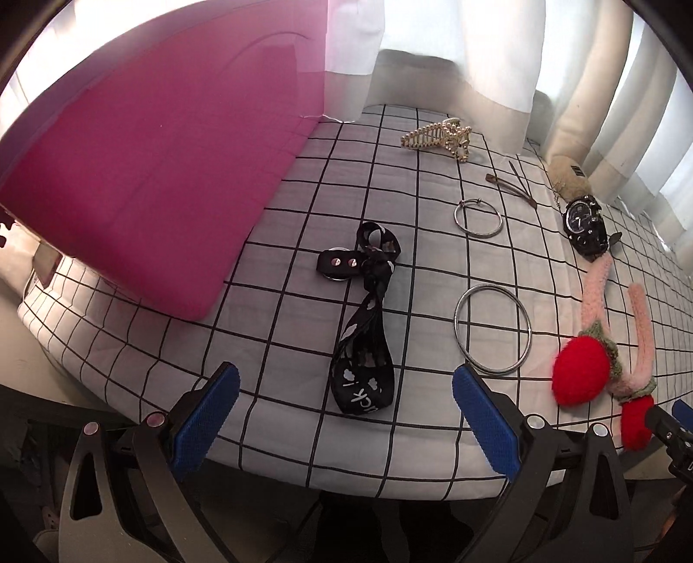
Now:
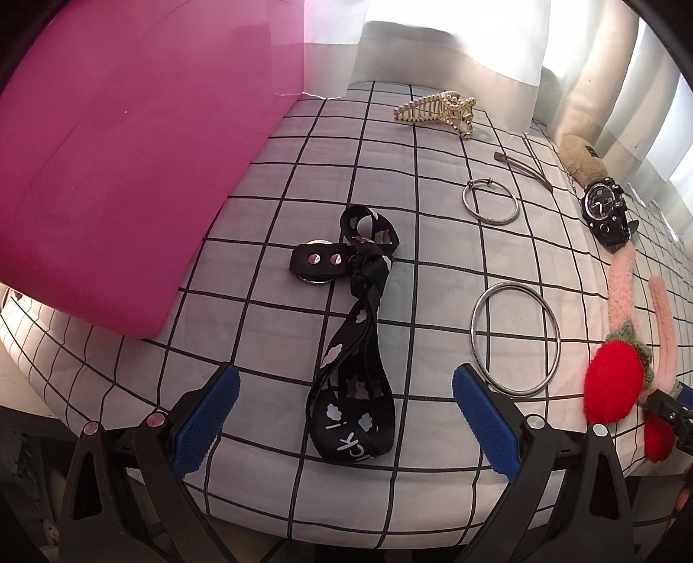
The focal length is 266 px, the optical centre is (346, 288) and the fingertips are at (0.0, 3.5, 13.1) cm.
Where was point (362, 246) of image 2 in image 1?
[372, 253]
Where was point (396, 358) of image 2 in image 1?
[395, 337]
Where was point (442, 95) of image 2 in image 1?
[442, 123]
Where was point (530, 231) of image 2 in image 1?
[510, 243]
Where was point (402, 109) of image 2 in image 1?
[407, 137]
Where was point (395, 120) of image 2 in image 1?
[402, 146]
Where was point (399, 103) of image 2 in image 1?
[406, 129]
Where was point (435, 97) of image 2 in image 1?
[437, 125]
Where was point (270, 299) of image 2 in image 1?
[300, 291]
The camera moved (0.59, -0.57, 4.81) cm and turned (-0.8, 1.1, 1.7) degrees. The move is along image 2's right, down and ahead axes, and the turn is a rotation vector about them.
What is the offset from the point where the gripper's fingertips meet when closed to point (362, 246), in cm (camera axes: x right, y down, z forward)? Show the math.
In image 1: (372, 253)
Lens distortion: small
With the camera's turn undone = (372, 253) rotated by (0.8, -1.1, -1.7) degrees = (366, 249)
Disparity in x = 366 − 362 = 4 px, too small to triangulate
Depth ≈ 13.7 cm
Right of the camera = (x − centre x) × depth / focal length = (362 − 346) × 13.7 / 266 = 0.8 cm
Down from the camera = (y − centre y) × depth / focal length = (246 − 288) × 13.7 / 266 = -2.2 cm
From the fingertips = (right, down, depth) − fingertips = (0.8, -2.2, 13.7) − (0.0, 3.5, 13.1) = (0.8, -5.7, 0.6) cm
Would the fingertips close on that exact spot? no
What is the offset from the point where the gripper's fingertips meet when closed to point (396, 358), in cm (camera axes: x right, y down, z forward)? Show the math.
In image 1: (395, 337)
Lens distortion: small
With the camera's turn undone = (395, 337) rotated by (0.8, -1.1, -1.7) degrees = (391, 332)
Disparity in y = 332 − 358 = -26 px
Pixels from centre = 332 − 288 = 44 px
Depth = (focal length × move down − pixels from centre × move ahead) / disparity = (266 × (-0.57) − 44 × 4.81) / (-26) = (-151.62 − 211.64) / (-26) = -363.26 / (-26) = 14.0 cm
Right of the camera = (x − centre x) × depth / focal length = (396 − 346) × 14.0 / 266 = 2.6 cm
Down from the camera = (y − centre y) × depth / focal length = (358 − 288) × 14.0 / 266 = 3.7 cm
From the fingertips = (right, down, depth) − fingertips = (2.6, 3.7, 14.0) − (0.0, 3.5, 13.1) = (2.6, 0.2, 0.9) cm
Would the fingertips close on that exact spot? maybe
